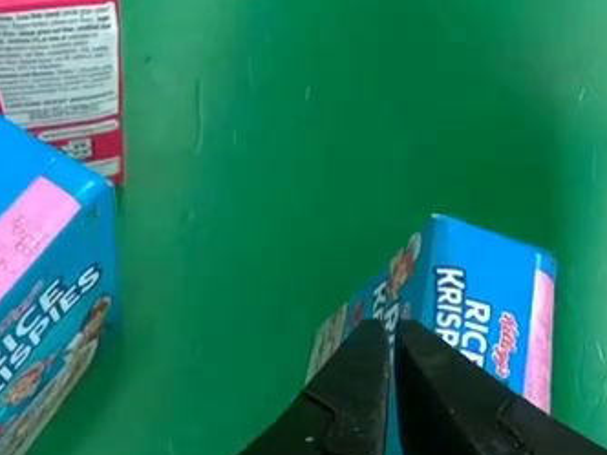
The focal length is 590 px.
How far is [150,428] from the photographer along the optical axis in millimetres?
235

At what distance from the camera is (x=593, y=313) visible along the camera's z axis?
0.312 meters

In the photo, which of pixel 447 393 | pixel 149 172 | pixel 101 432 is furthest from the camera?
pixel 149 172

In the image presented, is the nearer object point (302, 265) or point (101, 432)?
point (101, 432)

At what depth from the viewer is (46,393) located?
201 millimetres

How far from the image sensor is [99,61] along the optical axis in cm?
19.3

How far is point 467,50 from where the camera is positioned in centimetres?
37.5

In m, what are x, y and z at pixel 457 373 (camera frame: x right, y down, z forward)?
(0.021, 0.020, 0.080)

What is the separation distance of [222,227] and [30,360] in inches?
4.89

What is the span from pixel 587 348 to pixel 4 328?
0.274 meters

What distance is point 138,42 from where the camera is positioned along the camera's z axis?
1.031 feet

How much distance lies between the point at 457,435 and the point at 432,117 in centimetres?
29.7

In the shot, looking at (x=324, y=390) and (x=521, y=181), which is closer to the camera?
(x=324, y=390)

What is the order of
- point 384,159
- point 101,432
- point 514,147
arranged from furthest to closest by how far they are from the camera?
1. point 514,147
2. point 384,159
3. point 101,432

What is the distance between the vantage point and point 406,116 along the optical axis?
0.338 m

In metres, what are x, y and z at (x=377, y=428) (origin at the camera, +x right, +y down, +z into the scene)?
(0.008, 0.023, 0.066)

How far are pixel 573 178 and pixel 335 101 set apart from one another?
5.97 inches

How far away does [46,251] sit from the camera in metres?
0.137

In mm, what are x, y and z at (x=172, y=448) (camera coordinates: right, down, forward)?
(-51, 87, 234)

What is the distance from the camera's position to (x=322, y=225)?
0.295m

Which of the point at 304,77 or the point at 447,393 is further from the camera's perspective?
the point at 304,77

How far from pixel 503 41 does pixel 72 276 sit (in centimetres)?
32.6

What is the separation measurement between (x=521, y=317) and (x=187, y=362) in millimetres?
146
